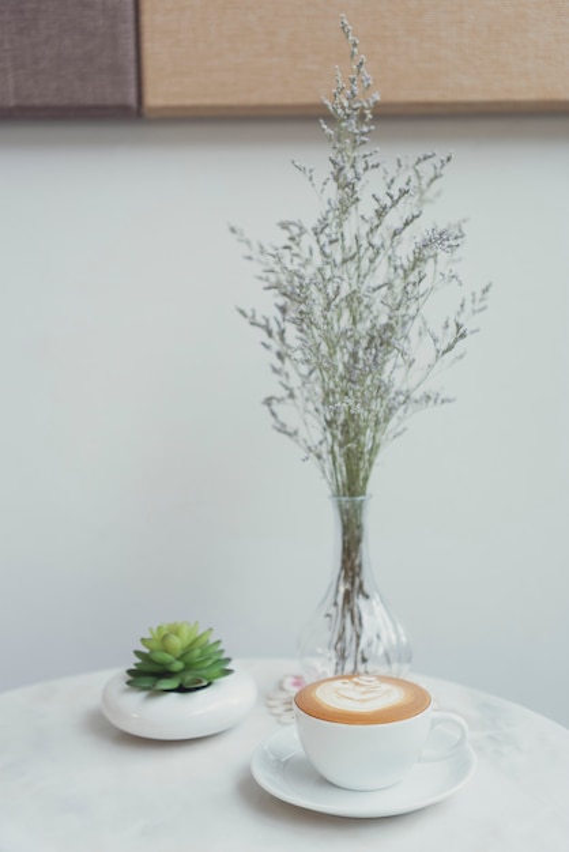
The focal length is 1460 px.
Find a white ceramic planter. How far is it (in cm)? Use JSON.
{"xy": [179, 708], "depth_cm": 111.7}
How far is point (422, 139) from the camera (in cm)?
143.4
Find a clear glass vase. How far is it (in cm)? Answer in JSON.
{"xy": [353, 610], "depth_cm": 123.3}
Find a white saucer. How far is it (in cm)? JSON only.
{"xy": [338, 802], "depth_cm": 100.2}
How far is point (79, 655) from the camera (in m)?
1.496
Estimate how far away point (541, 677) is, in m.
1.483
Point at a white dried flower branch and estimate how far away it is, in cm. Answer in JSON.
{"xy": [358, 296], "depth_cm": 120.2}
